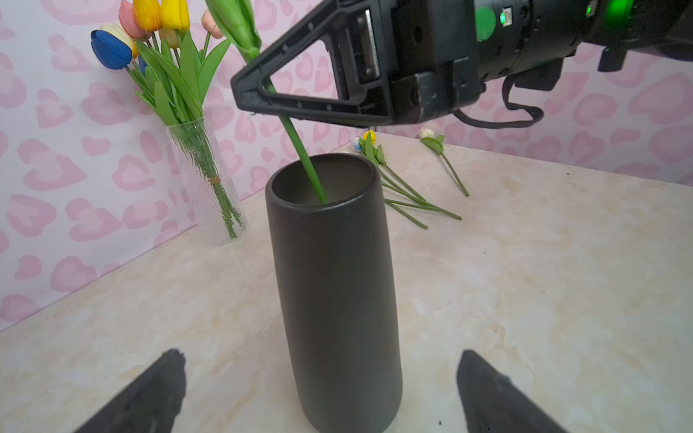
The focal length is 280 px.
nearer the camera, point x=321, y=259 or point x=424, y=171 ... point x=321, y=259
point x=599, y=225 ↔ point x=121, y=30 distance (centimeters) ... 70.1
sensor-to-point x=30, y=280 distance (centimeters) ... 39.8
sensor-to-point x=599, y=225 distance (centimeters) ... 43.8
